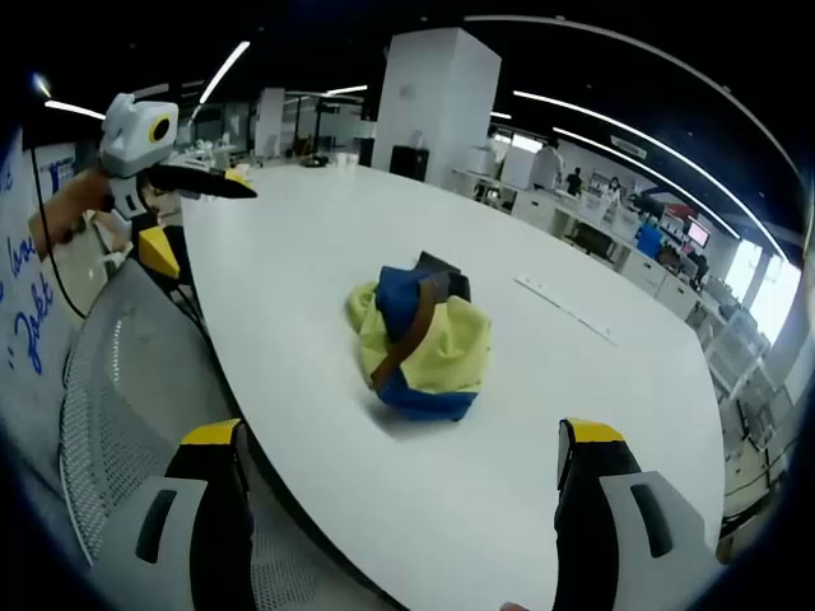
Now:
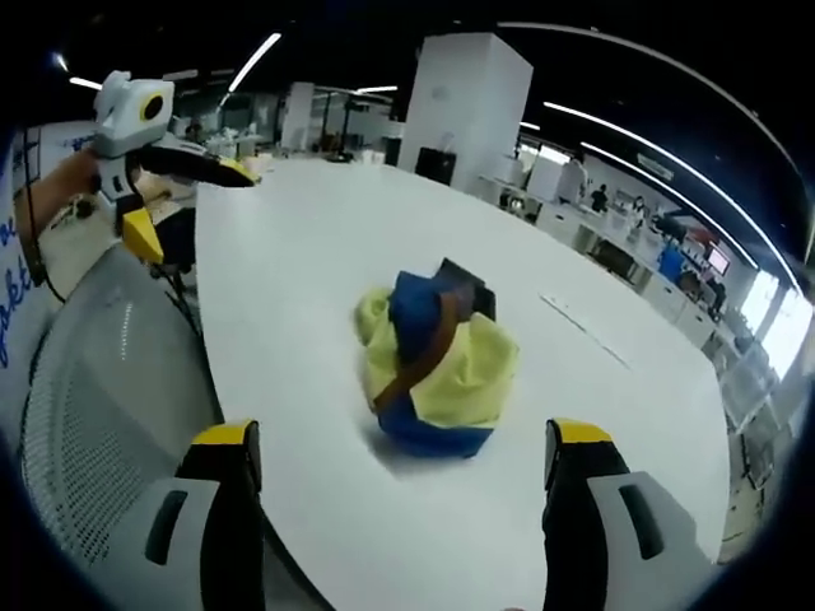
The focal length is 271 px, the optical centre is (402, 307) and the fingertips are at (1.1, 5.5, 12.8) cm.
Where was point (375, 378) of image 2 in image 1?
[368, 358]
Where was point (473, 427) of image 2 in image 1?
[458, 391]
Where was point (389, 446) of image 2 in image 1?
[386, 413]
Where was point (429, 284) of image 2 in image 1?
[410, 275]
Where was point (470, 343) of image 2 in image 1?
[448, 321]
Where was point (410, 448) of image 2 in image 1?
[405, 413]
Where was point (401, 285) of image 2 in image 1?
[385, 279]
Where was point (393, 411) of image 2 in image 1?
[388, 384]
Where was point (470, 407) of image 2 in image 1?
[454, 375]
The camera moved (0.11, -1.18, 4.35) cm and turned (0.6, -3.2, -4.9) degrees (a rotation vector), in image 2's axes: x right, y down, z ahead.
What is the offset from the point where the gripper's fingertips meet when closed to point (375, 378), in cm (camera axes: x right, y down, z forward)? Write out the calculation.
In image 1: (368, 358)
Lens distortion: small
Corrected for the turn = (368, 358) rotated by (-0.6, 3.2, 4.9) degrees = (379, 358)
Shift in y = 358 - 378 = -20 px
Pixels from centre = 358 - 307 = 51 px
Depth = (focal length · move down - pixels from centre · move ahead) / shift = (271 · (-1.18) - 51 · 4.35) / (-20) = (-319.78 - 221.85) / (-20) = -541.63 / (-20) = 27.1 cm
Right of the camera ≈ -2.8 cm
Down from the camera ≈ 7.4 cm
Offset = (right, down, depth) - fingertips = (-2.8, 7.4, 27.1) - (1.1, 5.5, 12.8) = (-3.9, 1.9, 14.3) cm
Between the fingers? no
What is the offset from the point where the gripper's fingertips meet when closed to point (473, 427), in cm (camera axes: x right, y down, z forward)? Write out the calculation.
In image 1: (458, 391)
Lens distortion: too large to triangulate
Depth by eye ≈ 22.1 cm
Right of the camera ≈ 6.4 cm
Down from the camera ≈ 10.9 cm
Offset = (right, down, depth) - fingertips = (6.4, 10.9, 22.1) - (1.1, 5.5, 12.8) = (5.3, 5.4, 9.3) cm
Between the fingers? no
